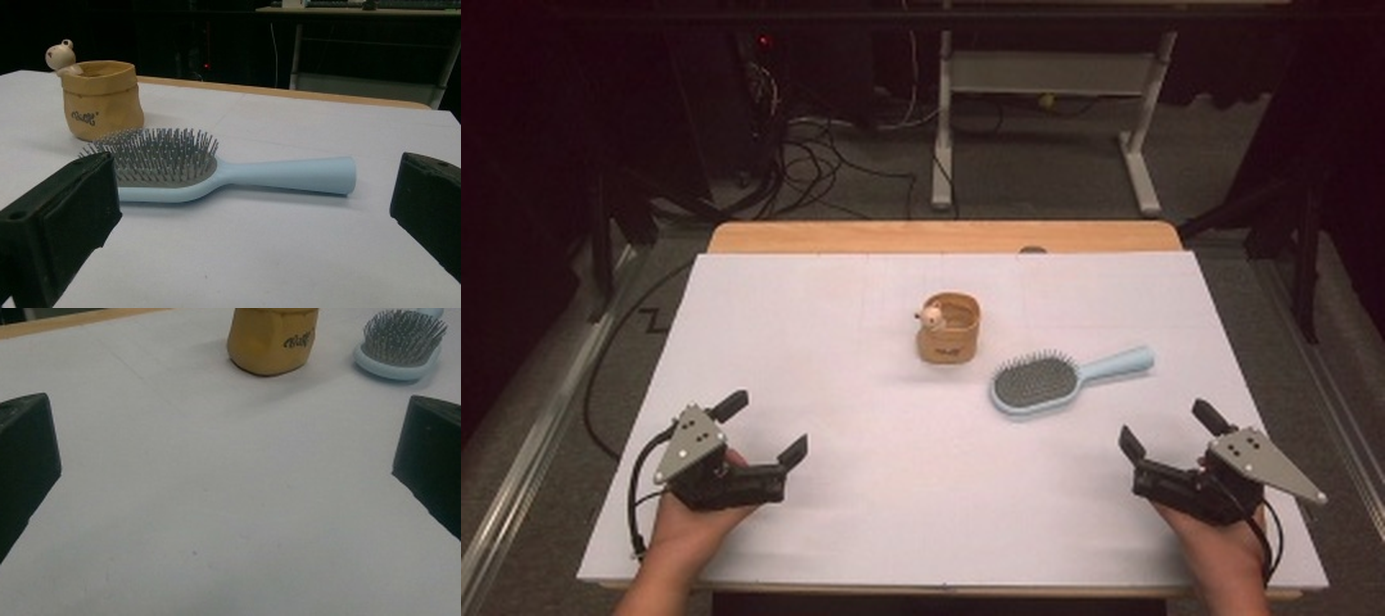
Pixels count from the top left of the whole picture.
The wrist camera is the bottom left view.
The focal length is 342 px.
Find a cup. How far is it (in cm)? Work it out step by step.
Position in the image: (274, 321)
Edge pixels: (234, 314), (314, 331)
Span in pixels = √((314 − 234)² + (331 − 314)²) = 82 px
True span ≈ 7.5 cm
Depth = focal length × true span / span in pixels = 342 × 7.5 / 82 = 31.3 cm
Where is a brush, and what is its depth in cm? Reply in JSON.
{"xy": [402, 343], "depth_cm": 32.3}
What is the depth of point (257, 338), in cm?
29.8
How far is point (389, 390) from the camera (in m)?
0.309
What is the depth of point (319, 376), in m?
0.324
